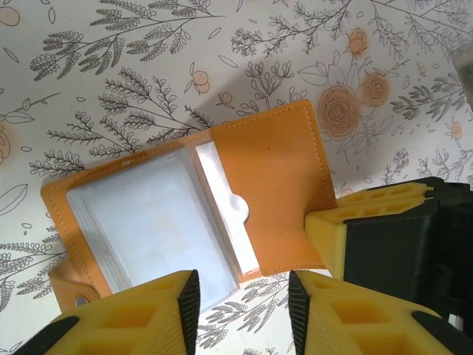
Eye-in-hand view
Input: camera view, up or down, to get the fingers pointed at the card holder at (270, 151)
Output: up
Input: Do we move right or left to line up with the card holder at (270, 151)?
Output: right
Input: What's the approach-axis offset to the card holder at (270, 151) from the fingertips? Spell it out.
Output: eight centimetres
